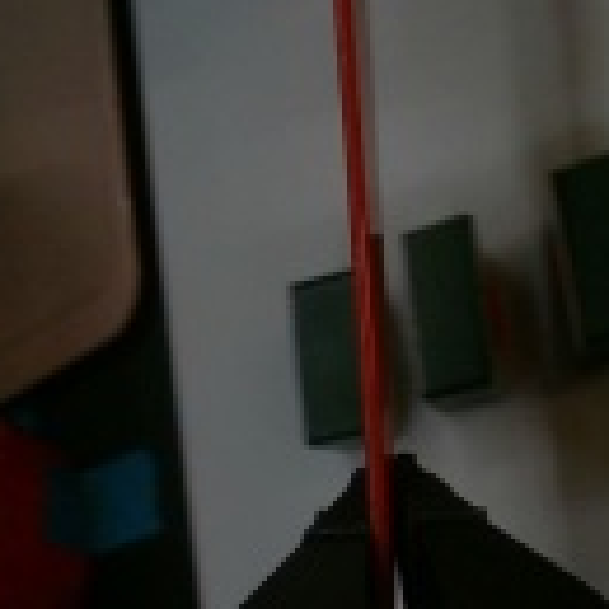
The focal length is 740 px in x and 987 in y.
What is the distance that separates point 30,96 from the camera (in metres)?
0.285

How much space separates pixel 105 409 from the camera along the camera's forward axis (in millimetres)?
263

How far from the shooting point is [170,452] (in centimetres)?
25.3

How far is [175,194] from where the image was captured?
10.27 inches

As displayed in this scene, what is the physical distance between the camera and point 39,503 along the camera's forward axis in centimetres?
23.7

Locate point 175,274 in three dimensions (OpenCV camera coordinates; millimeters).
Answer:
(-44, -7, 258)

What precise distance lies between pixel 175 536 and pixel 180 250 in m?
0.073

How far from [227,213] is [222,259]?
0.012m

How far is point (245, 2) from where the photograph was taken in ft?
0.845

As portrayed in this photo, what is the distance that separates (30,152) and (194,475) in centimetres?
11.1

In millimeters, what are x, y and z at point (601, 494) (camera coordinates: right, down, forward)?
(86, 41, 204)

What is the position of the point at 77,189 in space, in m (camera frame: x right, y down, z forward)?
(-0.081, -0.030, 0.274)

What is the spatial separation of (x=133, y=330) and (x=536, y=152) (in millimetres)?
142

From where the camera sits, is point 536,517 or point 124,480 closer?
point 536,517

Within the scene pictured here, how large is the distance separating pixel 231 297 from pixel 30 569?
3.57 inches

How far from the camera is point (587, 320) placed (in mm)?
182

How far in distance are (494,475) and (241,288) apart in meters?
0.095

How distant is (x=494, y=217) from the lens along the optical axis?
222 millimetres

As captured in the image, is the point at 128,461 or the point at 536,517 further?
the point at 128,461

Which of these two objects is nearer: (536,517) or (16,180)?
(536,517)

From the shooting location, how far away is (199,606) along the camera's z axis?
0.245 metres
